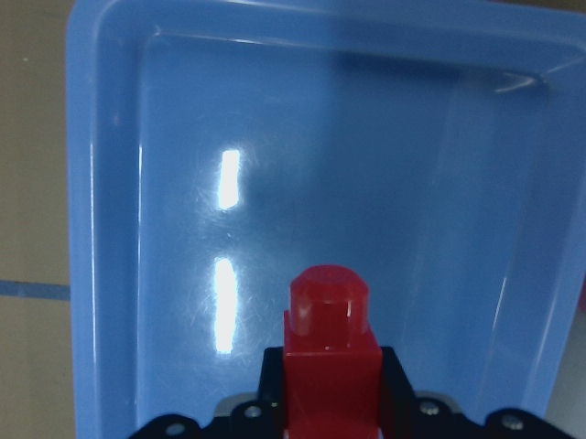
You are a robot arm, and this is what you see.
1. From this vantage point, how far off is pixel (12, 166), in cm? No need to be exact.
About 23 cm
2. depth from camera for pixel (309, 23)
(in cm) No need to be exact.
About 20 cm
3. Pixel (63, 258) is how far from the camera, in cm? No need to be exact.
About 24 cm
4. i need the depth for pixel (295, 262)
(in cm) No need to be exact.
About 25 cm
